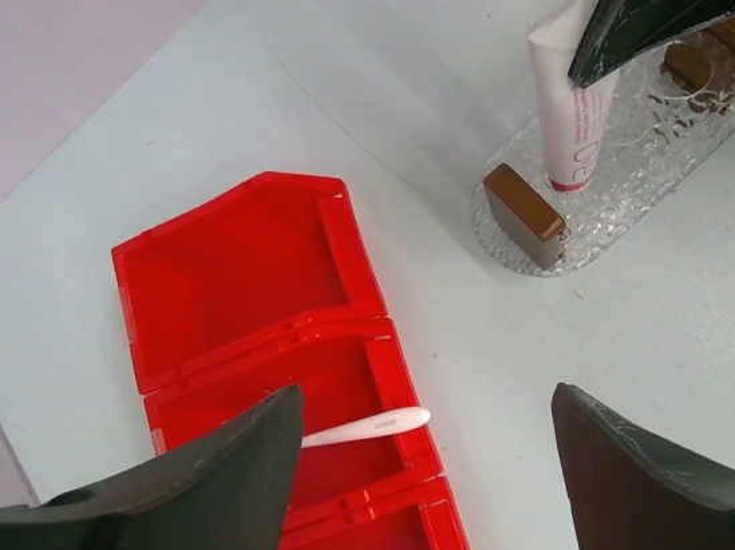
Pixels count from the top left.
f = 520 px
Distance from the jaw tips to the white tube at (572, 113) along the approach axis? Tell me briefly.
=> Around 15.3 cm forward.
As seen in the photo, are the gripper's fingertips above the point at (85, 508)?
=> Yes.
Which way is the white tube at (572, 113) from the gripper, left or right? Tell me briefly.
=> The white tube at (572, 113)? right.
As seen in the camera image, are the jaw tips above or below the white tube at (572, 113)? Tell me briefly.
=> The jaw tips appear below the white tube at (572, 113) in the camera image.
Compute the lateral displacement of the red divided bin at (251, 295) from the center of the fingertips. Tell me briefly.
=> That's 15.3 cm left.
